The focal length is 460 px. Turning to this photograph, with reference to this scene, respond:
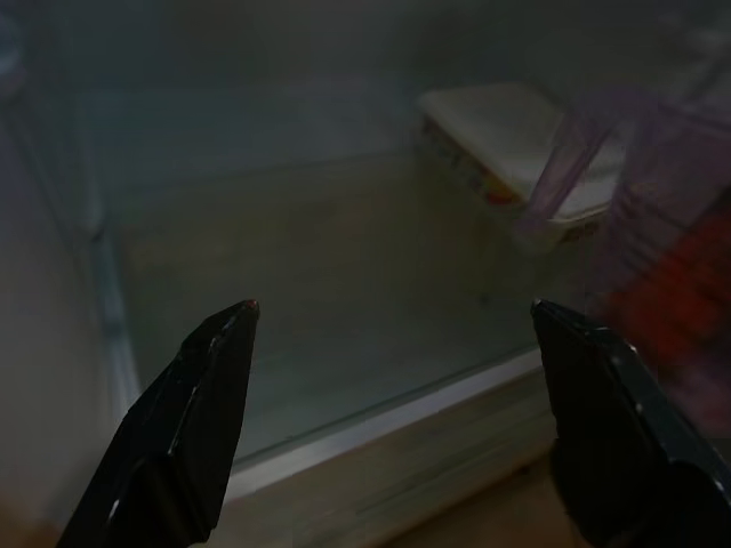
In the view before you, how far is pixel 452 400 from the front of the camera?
0.876 ft

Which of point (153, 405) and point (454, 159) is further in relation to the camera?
point (454, 159)

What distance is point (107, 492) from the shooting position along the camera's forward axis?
61 millimetres

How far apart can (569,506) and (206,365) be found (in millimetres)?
72

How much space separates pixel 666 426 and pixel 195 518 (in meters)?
0.07

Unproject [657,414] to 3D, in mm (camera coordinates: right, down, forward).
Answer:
(44, 21, 68)

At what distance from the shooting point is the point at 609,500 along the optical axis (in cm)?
7.4

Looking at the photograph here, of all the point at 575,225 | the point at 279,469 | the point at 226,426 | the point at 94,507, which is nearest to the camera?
the point at 94,507

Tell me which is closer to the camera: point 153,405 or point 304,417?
point 153,405

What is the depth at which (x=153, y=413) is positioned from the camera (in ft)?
0.23

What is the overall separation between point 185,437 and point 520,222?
0.35m

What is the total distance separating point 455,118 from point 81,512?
1.390 feet

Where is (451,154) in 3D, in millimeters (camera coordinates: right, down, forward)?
(79, -111, 419)

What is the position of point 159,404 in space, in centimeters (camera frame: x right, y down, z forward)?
(-3.3, 2.0, 7.2)

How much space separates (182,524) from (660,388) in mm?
79

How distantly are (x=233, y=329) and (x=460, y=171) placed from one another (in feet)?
1.18

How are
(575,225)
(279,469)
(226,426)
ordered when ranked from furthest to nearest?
1. (575,225)
2. (279,469)
3. (226,426)

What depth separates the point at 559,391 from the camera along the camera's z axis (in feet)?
0.31

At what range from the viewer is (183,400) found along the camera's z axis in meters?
0.07

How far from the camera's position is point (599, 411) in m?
0.08

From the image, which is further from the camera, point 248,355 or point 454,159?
point 454,159

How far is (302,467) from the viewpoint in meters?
0.23

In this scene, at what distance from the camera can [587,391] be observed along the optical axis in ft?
0.27
